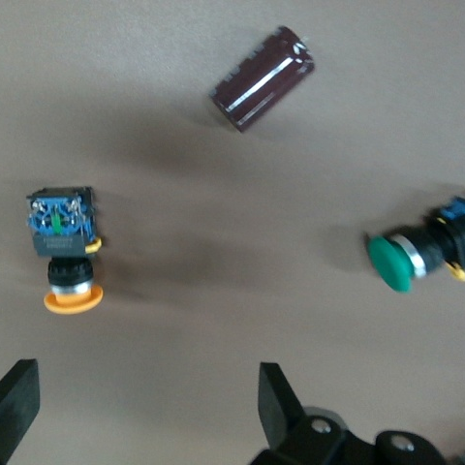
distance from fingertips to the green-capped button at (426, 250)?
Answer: About 0.180 m.
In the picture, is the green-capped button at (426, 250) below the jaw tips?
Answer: No.
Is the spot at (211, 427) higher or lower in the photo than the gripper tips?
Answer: Lower.
